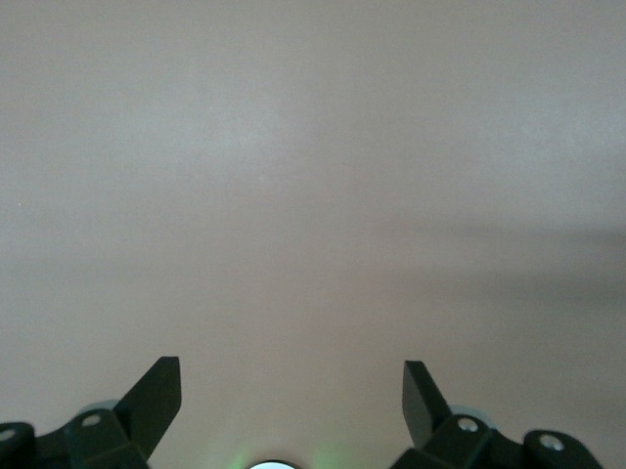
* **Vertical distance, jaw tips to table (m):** 0.466
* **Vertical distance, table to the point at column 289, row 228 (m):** 0.000
